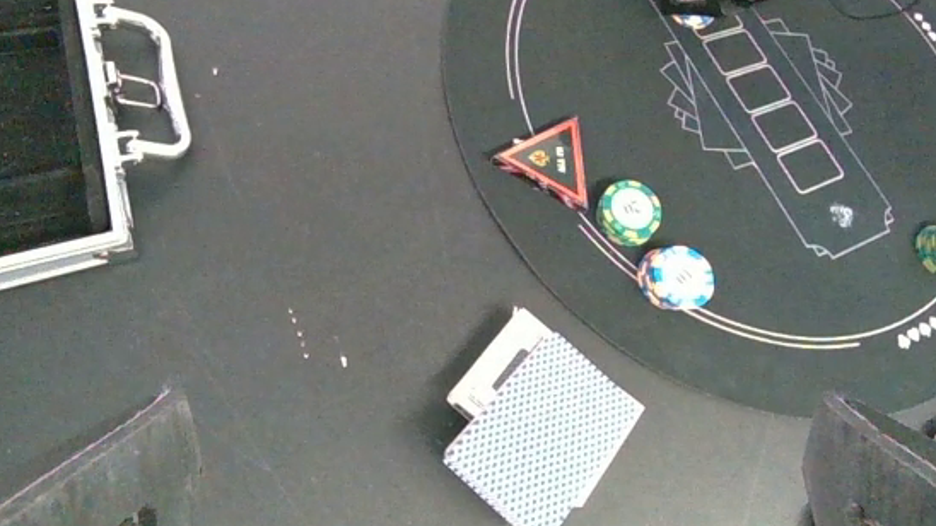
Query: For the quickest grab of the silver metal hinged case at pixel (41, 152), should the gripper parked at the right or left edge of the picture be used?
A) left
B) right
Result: A
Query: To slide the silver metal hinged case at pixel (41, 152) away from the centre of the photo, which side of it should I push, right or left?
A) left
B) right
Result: B
